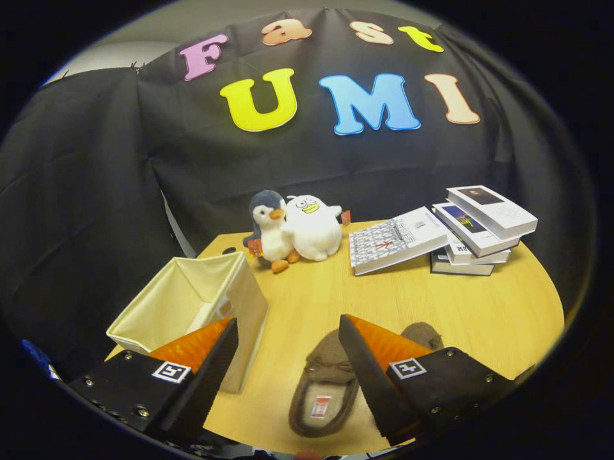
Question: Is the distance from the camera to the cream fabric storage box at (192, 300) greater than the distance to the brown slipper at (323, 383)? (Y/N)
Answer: Y.

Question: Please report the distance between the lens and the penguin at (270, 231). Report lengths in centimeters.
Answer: About 54 cm.

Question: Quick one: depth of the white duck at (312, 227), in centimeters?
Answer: About 54 cm.

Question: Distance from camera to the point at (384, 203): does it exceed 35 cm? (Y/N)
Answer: Y.

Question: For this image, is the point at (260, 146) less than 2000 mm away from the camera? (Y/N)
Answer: Y.

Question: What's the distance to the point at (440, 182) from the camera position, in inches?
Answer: About 28 in.

